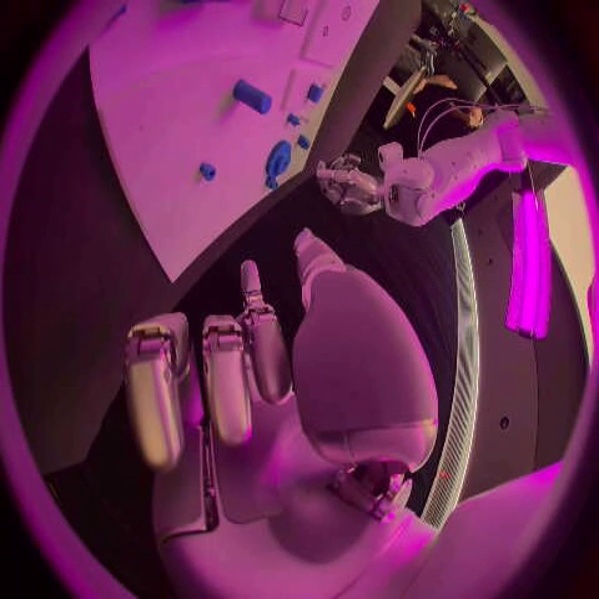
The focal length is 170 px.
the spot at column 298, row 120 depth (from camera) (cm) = 21.8
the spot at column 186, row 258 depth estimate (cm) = 22.7
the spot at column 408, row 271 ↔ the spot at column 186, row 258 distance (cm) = 137.1
